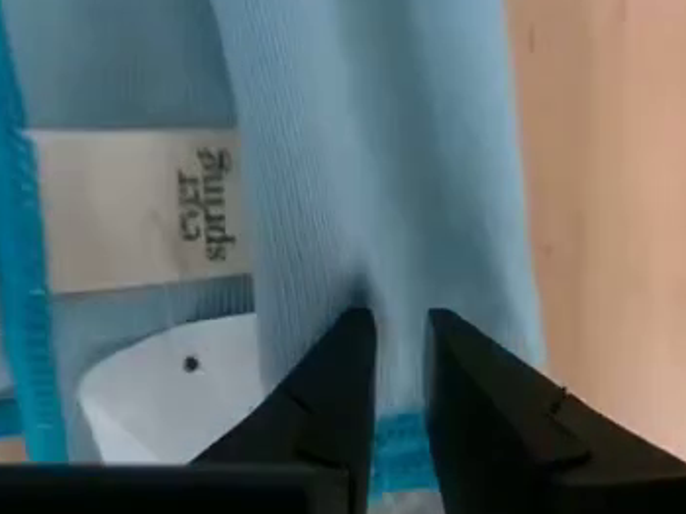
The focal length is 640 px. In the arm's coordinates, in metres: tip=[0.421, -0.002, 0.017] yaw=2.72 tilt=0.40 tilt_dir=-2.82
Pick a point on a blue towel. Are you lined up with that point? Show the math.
Blue towel: pixel (365, 265)
Spot straight below the gripper: (360, 309)
Gap right in the image ≈ -0.004 m
Gap up in the image ≈ 0.011 m
Image right, in the arm's axes = (cos(yaw), sin(yaw)) = (cos(2.72), sin(2.72)) = (-0.912, 0.409)
Image up, in the arm's axes = (-sin(yaw), cos(yaw)) = (-0.409, -0.912)
Move = gap right × image right + gap up × image up = -0.004 × (-0.912, 0.409) + 0.011 × (-0.409, -0.912) = (-0.001, -0.012) m
New position = tip + move = (0.421, -0.002) + (-0.001, -0.012) = (0.420, -0.014) m
Distance to move = √((-0.001)² + (-0.012)²) = 0.012 m
Lined up (within 0.02 m)? 0.012 < 0.02, so yes
